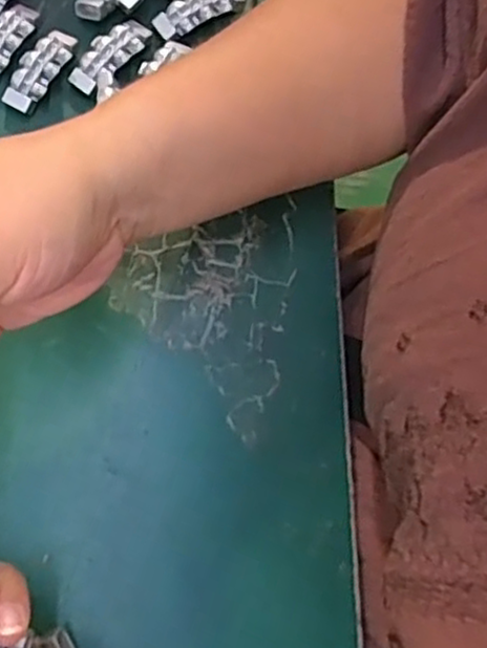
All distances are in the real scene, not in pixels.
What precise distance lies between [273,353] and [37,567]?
126mm

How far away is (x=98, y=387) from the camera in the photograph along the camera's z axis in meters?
0.31

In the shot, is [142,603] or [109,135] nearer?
[109,135]

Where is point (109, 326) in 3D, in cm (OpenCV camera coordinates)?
(-5.9, 0.0, 31.5)

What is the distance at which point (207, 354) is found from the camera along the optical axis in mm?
316

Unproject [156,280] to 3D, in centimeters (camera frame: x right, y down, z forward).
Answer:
(-3.9, -2.0, 32.1)

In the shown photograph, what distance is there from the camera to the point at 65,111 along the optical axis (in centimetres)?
33.7

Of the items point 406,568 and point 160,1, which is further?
point 160,1

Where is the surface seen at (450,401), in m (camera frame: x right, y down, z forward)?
(0.059, 0.020, 0.233)

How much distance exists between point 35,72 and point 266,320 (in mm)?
159

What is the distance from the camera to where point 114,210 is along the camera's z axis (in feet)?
0.78

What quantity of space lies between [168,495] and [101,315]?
7.8 centimetres

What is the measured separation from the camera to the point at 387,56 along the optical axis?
0.949 feet

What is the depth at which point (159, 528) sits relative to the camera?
294mm

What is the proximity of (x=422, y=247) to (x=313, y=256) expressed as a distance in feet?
0.26

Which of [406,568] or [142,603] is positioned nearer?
[406,568]

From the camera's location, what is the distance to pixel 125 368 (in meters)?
0.31

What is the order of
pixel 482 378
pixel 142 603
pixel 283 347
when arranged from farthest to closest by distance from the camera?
pixel 283 347, pixel 142 603, pixel 482 378

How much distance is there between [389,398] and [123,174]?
11.8 cm

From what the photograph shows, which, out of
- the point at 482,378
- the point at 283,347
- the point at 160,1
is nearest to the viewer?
the point at 482,378

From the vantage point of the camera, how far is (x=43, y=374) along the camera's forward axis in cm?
30.4

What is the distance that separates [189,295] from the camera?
320 mm

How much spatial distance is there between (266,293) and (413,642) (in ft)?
0.47
